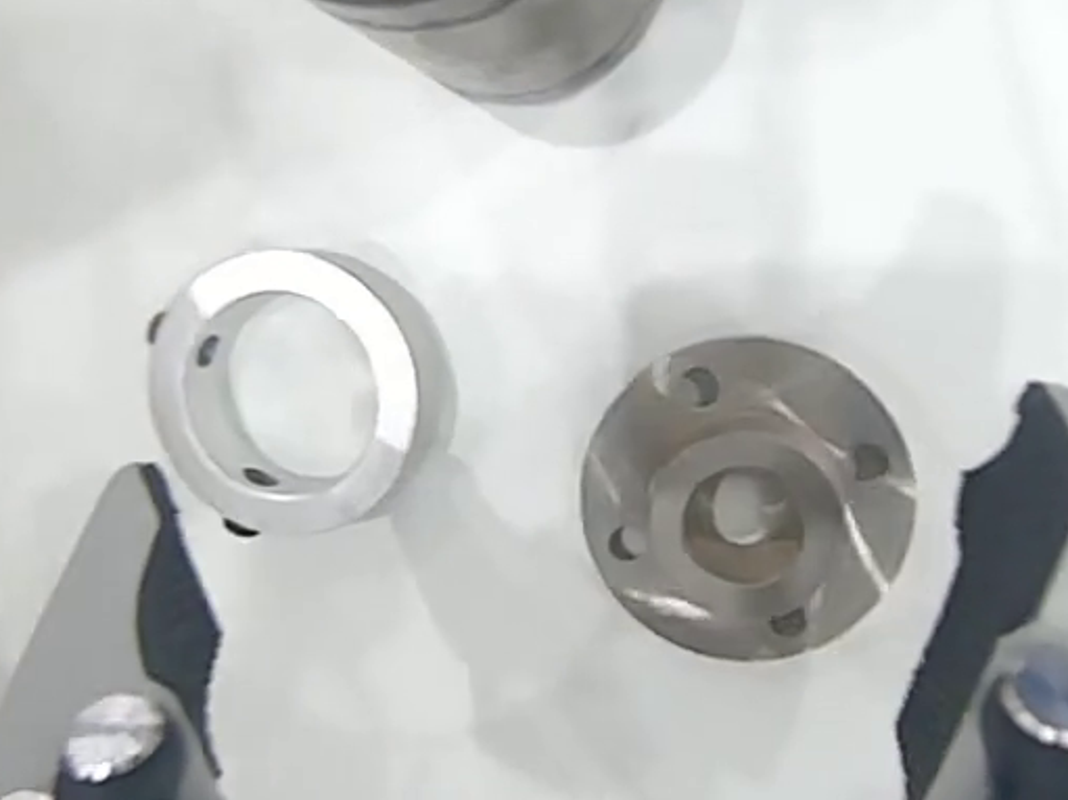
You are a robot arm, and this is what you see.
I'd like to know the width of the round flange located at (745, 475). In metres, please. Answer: 0.058
